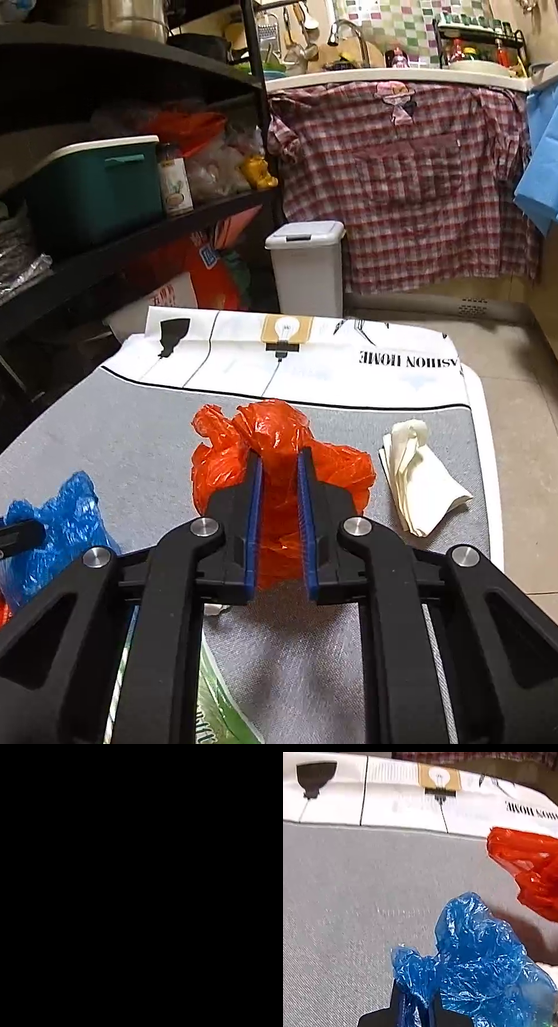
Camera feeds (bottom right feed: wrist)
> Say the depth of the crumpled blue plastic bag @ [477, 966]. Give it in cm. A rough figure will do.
13cm, roughly.
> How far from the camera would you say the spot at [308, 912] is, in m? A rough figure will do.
I'd say 0.22m.
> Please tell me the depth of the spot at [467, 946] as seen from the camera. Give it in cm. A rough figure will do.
The depth is 13cm.
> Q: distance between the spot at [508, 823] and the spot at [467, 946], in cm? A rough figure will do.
approx 28cm
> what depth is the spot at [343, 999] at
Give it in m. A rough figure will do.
I'd estimate 0.17m.
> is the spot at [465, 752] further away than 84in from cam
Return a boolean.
false
